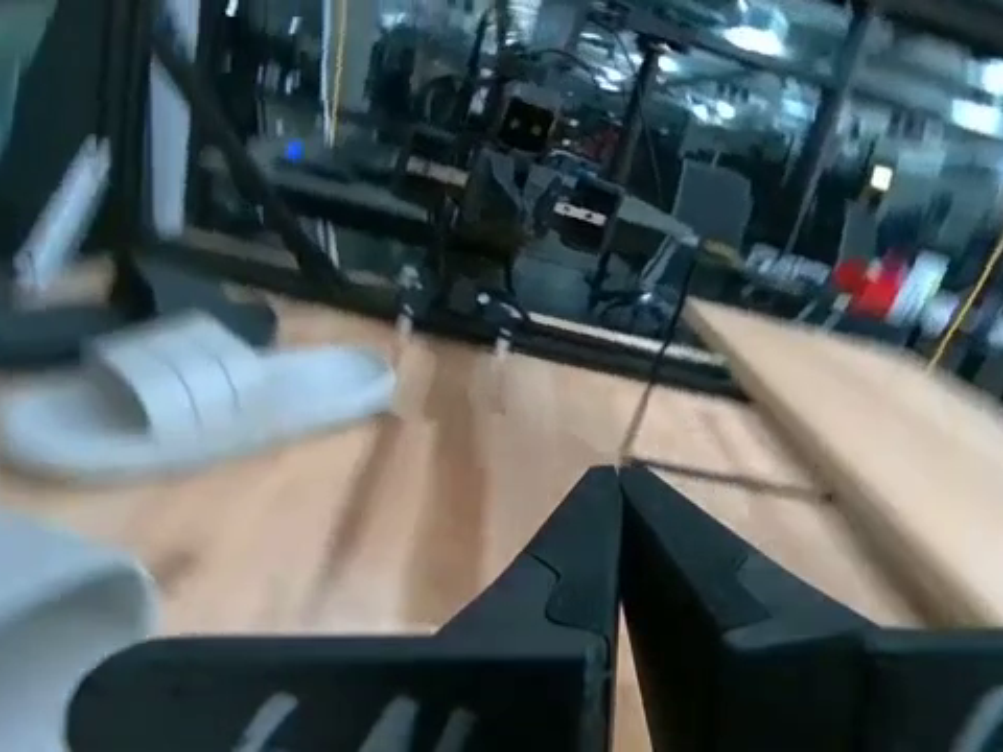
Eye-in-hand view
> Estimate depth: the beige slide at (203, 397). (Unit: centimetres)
Around 39.5 centimetres
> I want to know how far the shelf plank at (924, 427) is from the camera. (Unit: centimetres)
Around 36.4 centimetres
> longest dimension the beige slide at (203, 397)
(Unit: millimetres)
Around 238 millimetres
